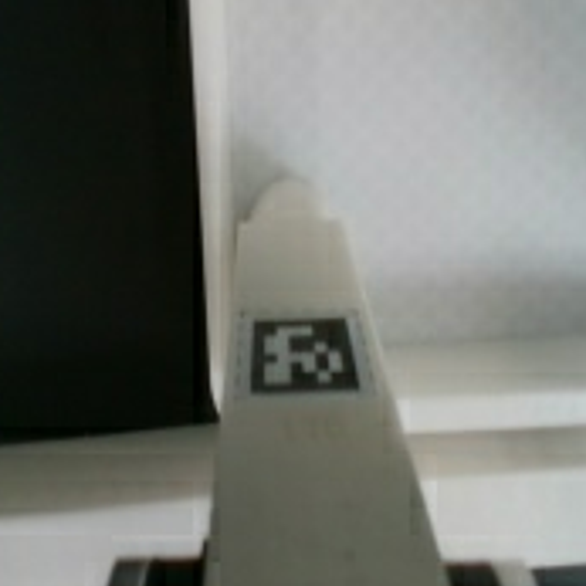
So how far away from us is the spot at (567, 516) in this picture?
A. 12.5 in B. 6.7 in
B.
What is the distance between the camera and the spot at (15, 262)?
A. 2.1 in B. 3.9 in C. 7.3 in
C.
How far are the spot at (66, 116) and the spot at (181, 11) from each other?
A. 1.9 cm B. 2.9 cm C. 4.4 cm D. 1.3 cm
C.
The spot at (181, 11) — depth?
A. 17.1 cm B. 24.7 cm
A.
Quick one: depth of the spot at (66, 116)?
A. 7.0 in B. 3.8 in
A.
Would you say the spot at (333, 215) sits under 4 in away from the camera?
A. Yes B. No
B.
